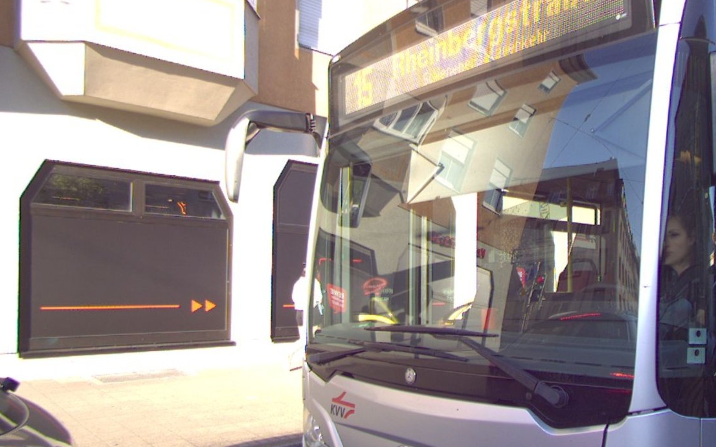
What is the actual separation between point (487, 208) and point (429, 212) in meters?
0.59

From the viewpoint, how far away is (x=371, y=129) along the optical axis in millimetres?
3705

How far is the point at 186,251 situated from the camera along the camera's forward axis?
9773mm

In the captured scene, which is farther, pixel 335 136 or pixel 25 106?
pixel 25 106

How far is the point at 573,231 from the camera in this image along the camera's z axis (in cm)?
455

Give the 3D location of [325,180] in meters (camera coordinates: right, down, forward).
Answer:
(-0.20, -0.26, 4.10)

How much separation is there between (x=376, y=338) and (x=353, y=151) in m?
1.28

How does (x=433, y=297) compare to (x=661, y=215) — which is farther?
(x=433, y=297)

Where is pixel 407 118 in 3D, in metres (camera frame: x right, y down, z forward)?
(0.27, -0.53, 3.43)

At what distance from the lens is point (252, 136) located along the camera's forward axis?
4.16m

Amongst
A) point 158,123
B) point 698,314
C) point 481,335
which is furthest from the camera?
point 158,123

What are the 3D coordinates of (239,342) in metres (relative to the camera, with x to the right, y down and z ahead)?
(-1.85, 1.80, 10.10)

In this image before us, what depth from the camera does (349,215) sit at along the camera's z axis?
14.0ft

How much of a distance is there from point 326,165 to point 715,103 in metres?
2.33

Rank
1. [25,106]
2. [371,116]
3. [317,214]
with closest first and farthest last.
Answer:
1. [371,116]
2. [317,214]
3. [25,106]

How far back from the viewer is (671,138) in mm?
2196

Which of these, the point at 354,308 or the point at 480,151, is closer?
the point at 480,151

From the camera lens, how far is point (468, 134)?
326 centimetres

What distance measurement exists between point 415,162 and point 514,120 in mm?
600

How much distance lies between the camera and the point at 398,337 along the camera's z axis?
323 centimetres

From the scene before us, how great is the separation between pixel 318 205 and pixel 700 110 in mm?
2366

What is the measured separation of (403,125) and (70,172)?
6705 mm

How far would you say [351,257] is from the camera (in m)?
4.07
